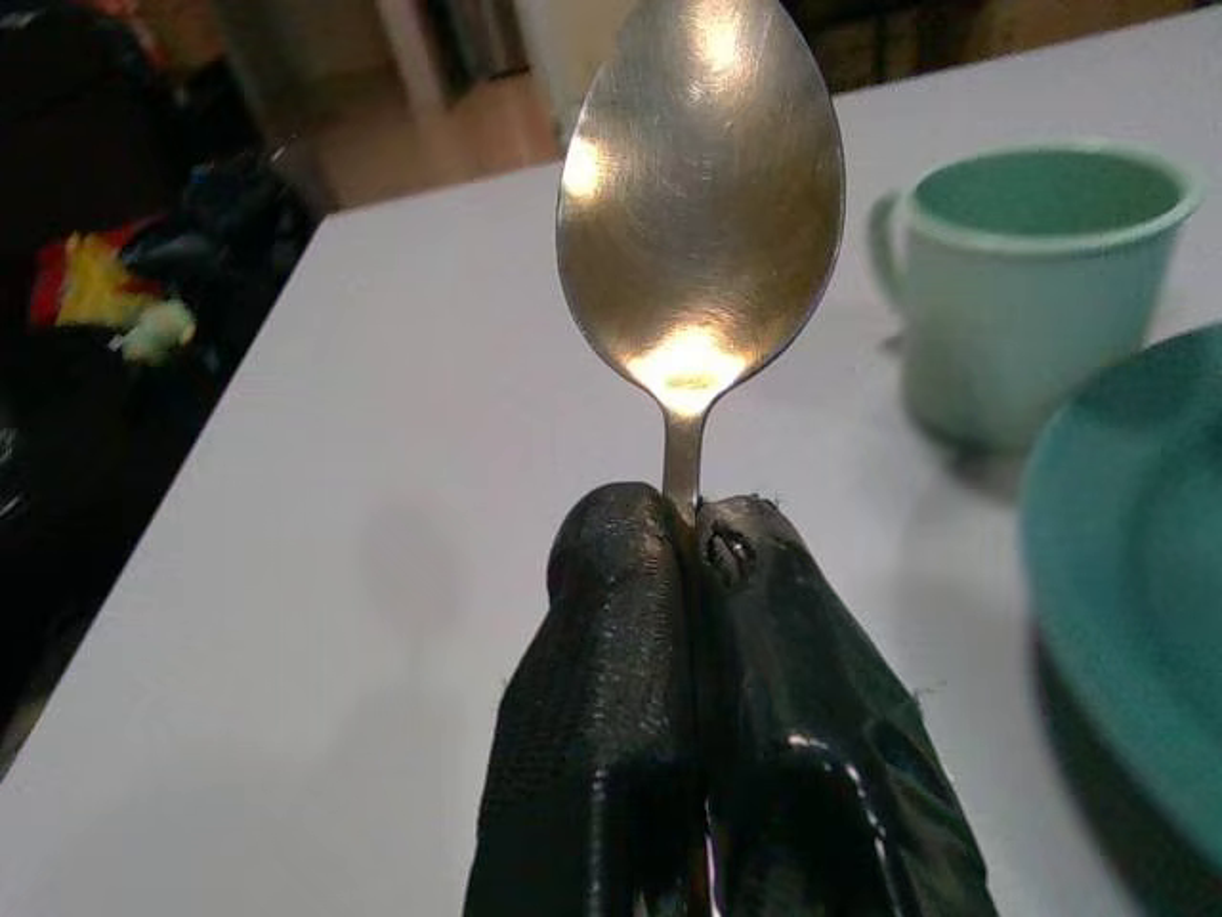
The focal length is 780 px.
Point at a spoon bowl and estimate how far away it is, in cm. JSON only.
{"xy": [701, 191], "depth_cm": 11.8}
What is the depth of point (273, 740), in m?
0.238
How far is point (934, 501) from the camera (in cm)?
25.6
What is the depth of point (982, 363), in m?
0.247
